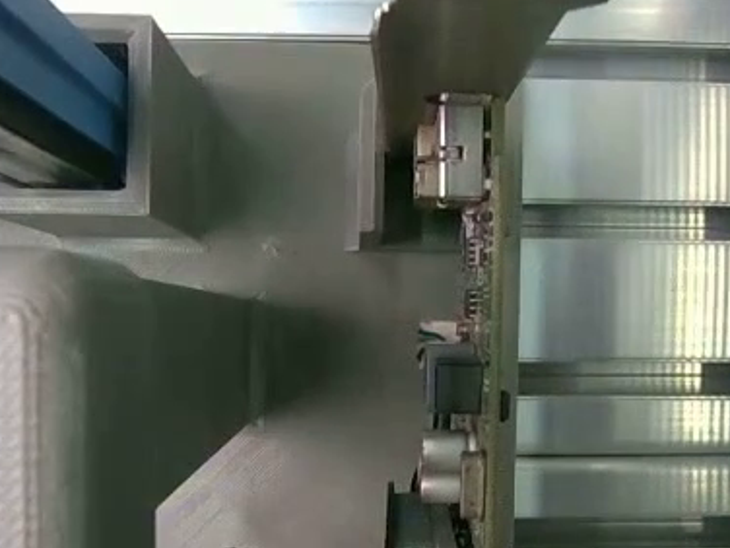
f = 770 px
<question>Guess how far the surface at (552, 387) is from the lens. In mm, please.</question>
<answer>Estimated at 191 mm.</answer>
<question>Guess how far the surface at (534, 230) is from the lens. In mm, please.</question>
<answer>I'd say 193 mm.</answer>
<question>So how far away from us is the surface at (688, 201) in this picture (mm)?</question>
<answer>193 mm, roughly.</answer>
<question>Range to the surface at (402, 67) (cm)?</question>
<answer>That's 9.2 cm.</answer>
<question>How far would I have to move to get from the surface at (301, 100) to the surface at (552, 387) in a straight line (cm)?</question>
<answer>Around 9.4 cm, point to point.</answer>
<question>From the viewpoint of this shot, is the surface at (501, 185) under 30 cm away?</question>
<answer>yes</answer>
